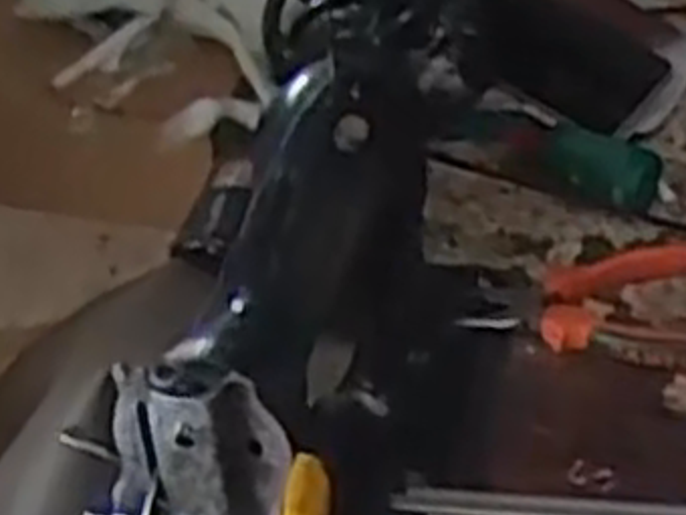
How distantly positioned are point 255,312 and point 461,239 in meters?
0.317

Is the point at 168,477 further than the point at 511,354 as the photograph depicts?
No

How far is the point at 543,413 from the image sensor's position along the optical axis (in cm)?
82.3

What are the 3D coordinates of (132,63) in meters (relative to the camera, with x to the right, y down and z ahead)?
(-0.127, -0.117, 0.902)

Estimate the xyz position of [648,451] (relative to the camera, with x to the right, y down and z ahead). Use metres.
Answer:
(0.165, 0.105, 0.796)

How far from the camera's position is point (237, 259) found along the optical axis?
0.726 meters

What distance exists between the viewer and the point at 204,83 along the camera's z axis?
2.875ft

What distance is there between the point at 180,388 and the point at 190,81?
323mm

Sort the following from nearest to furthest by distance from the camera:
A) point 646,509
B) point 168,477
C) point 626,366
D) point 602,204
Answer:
point 168,477, point 646,509, point 626,366, point 602,204

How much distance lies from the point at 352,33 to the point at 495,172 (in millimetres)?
194

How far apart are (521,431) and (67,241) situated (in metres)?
0.318

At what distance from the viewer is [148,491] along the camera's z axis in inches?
25.37

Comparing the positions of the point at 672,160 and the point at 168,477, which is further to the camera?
the point at 672,160

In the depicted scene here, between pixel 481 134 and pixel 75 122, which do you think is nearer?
pixel 75 122

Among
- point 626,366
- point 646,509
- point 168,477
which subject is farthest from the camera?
point 626,366

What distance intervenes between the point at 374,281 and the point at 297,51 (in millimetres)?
138

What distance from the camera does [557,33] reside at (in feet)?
3.266

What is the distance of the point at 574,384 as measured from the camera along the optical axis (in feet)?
2.745

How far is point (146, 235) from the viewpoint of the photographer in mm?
937

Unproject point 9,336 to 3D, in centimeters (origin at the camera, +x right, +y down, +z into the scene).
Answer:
(-19.8, 4.7, 89.4)

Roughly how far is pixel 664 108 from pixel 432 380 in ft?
0.944

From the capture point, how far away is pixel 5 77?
892 millimetres

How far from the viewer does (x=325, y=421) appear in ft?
2.671
